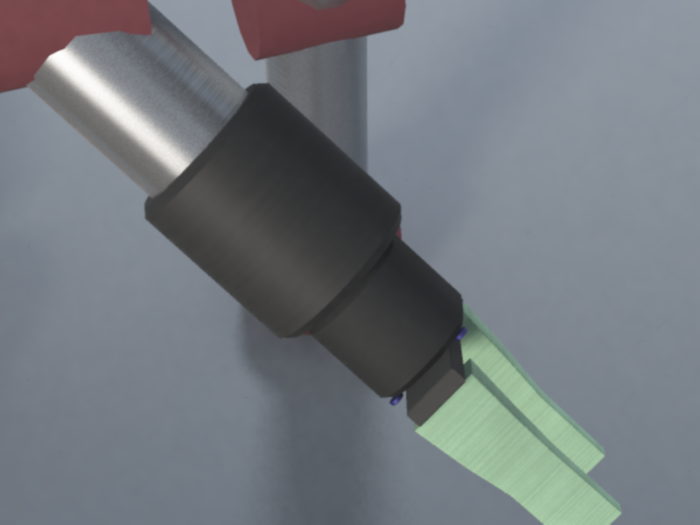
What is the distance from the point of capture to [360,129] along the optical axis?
105.3 cm

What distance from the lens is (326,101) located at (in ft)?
3.36

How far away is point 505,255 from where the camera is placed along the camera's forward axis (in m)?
1.16

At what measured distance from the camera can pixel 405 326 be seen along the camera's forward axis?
72.3 centimetres

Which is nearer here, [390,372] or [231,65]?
[390,372]

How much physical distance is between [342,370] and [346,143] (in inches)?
4.71

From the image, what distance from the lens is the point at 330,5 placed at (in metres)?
0.97

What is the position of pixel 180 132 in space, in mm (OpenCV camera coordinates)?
(-50, -39, 712)

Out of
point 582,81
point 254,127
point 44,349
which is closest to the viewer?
point 254,127

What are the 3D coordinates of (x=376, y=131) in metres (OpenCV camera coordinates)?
(0.013, -0.066, 1.210)

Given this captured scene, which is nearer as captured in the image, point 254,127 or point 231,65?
point 254,127

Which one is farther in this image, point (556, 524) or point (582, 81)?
point (582, 81)

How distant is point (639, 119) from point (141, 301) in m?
0.27

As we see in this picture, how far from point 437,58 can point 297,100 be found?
9.13 inches

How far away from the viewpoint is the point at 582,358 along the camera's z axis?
111.4 centimetres

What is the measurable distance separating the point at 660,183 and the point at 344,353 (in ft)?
1.59

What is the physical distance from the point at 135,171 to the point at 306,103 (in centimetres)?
30.8

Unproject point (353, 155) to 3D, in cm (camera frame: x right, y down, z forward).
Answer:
(0.2, -4.7, 105.9)

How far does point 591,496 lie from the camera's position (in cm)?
73.0

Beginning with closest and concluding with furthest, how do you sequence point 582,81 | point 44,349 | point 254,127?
point 254,127 → point 44,349 → point 582,81

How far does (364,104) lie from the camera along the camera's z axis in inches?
41.15

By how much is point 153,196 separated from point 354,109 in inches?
12.54

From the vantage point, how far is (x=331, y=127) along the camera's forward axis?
103.6 cm
